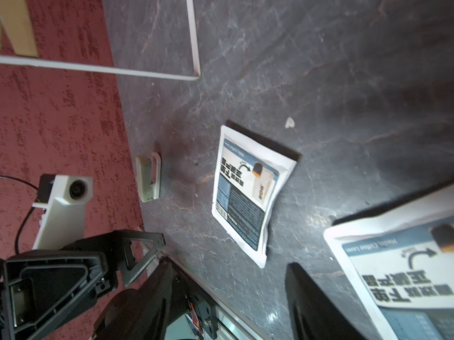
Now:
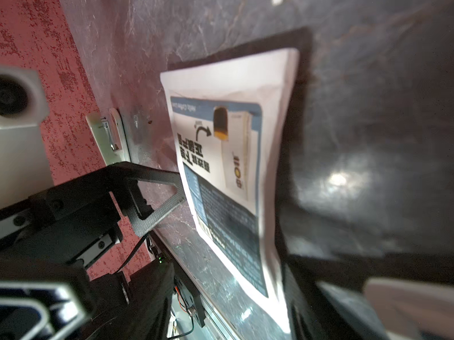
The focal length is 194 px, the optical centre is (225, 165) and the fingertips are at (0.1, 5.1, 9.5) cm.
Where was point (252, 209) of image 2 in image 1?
[264, 210]
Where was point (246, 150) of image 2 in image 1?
[268, 186]
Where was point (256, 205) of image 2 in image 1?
[266, 209]
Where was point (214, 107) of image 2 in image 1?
[256, 161]
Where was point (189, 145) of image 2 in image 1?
[231, 168]
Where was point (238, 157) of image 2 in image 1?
[263, 186]
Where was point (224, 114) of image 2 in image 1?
[261, 167]
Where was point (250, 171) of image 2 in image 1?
[267, 195]
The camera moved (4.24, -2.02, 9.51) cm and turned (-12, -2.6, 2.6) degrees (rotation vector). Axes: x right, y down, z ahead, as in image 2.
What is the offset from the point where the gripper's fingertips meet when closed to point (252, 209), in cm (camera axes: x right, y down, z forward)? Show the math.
In image 1: (264, 210)
Lens distortion: small, but non-square pixels can throw off triangulation
Estimated depth ≈ 8.5 cm
Right of the camera = (x − centre x) × depth ÷ focal length = (252 − 225) × 8.5 ÷ 194 = 1.2 cm
Down from the camera = (y − centre y) × depth ÷ focal length = (209 − 165) × 8.5 ÷ 194 = 1.9 cm
From the fingertips = (right, down, depth) − fingertips = (1.2, 1.9, 8.5) − (0.1, 5.1, 9.5) = (1.1, -3.2, -1.0) cm
Would the fingertips close on that exact spot? no
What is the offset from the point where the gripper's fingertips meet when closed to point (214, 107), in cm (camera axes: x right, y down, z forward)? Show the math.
In image 1: (256, 161)
Lens distortion: small
With the camera's turn undone = (256, 161) rotated by (12, 2.6, -2.6) degrees = (265, 118)
Disparity in x = 265 − 214 = 51 px
Pixels from centre = 265 − 225 = 40 px
Depth = (focal length × move right − pixels from centre × move ahead) ÷ disparity = (194 × 4.24 − 40 × 9.51) ÷ 51 = (822.56 − 380.4) ÷ 51 = 442.16 ÷ 51 = 8.7 cm
Right of the camera ≈ -0.5 cm
Down from the camera ≈ -2.4 cm
From the fingertips = (right, down, depth) − fingertips = (-0.5, -2.4, 8.7) − (0.1, 5.1, 9.5) = (-0.6, -7.5, -0.8) cm
Would the fingertips close on that exact spot? no
